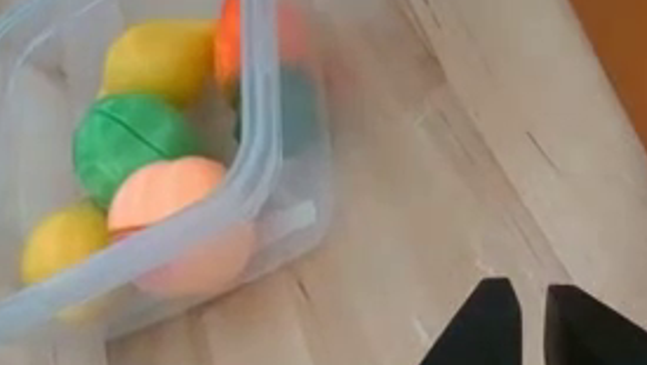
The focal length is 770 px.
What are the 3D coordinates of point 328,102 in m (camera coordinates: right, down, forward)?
(0.003, -0.034, 0.326)

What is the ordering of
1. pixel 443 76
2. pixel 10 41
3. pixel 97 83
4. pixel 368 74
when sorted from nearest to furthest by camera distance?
pixel 443 76, pixel 368 74, pixel 10 41, pixel 97 83

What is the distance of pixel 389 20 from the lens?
0.33 m

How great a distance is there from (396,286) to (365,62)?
10.4cm

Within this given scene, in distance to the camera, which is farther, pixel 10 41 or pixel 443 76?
pixel 10 41

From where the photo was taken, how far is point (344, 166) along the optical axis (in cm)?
30.3

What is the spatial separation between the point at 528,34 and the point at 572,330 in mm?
210

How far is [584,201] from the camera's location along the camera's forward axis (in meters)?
0.23

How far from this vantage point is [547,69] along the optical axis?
264mm

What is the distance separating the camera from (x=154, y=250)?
0.868 feet

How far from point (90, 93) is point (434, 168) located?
0.23m

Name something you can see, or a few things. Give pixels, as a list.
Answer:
- peach-coloured fruit (177, 198)

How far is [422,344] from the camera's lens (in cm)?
24.7

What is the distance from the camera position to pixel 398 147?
29.0cm

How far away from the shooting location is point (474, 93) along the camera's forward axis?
28.0 cm

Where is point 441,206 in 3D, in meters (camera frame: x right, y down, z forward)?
(0.042, 0.008, 0.267)

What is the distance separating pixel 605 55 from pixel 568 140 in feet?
0.11

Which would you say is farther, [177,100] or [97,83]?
[97,83]
